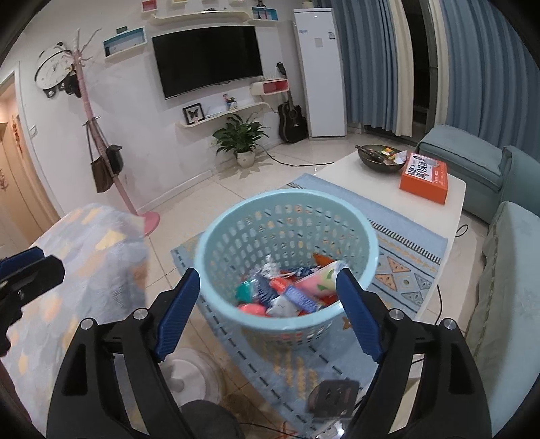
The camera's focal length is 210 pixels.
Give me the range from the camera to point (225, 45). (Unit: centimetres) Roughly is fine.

142 centimetres, roughly.

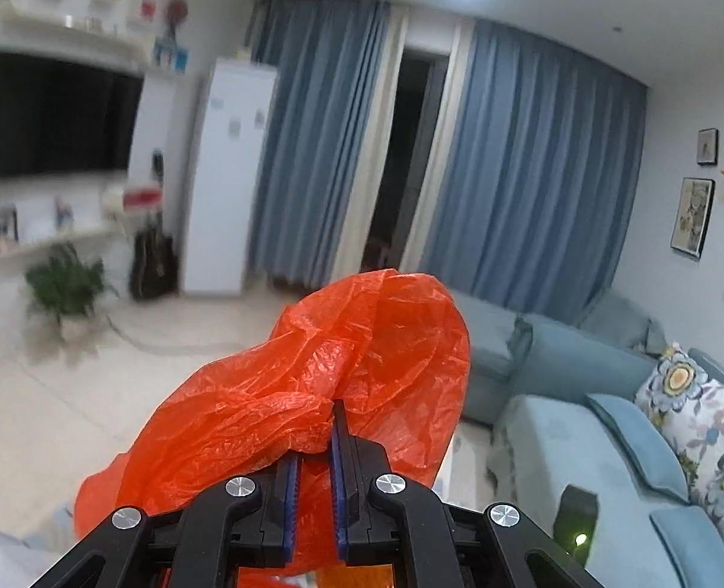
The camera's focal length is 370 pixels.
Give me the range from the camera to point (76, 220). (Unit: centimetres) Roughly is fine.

153 centimetres, roughly.

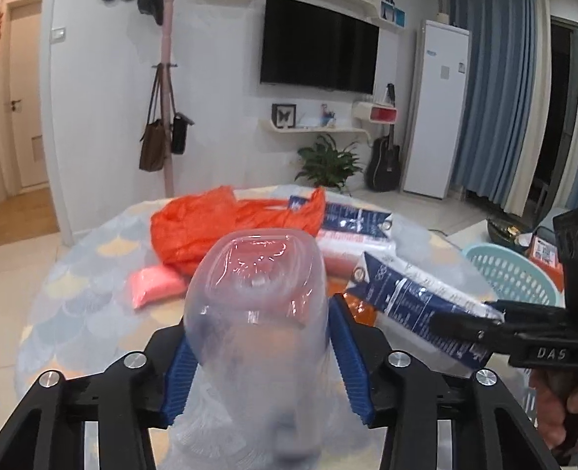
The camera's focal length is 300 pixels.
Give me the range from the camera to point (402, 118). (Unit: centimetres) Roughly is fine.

269 centimetres, roughly.

